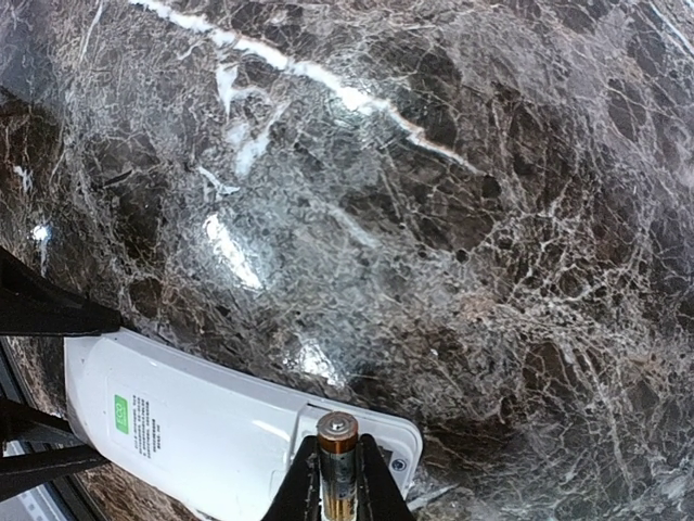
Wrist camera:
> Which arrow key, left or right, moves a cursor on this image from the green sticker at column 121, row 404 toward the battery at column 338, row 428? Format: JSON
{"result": "right"}
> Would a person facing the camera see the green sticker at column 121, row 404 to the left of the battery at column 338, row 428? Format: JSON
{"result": "no"}
